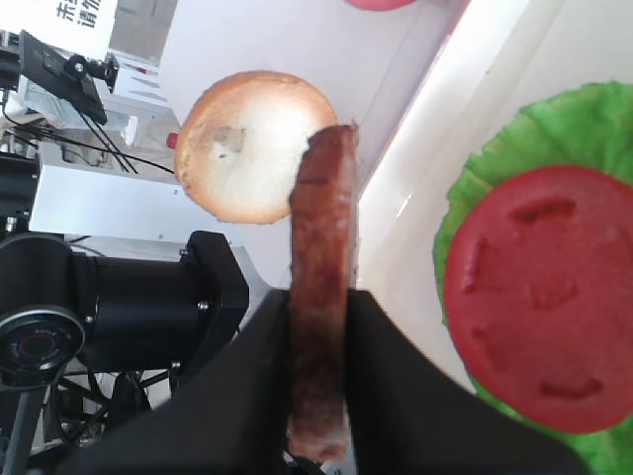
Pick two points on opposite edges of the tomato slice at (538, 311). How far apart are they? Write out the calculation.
Physical size ≈ 8.3 cm
Endpoints: (538, 169), (538, 422)
Size in pixels = 422 − 169 = 253 px
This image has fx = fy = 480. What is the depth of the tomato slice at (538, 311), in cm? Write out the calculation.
Depth = focal length × physical size ÷ size in pixels = 480 × 8.3 ÷ 253 = 15.7 cm
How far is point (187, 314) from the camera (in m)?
0.41
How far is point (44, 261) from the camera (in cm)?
35.2
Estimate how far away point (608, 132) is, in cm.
16.1
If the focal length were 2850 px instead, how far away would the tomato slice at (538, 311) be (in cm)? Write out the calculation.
Depth = focal length × physical size ÷ size in pixels = 2850 × 8.3 ÷ 253 = 93.5 cm
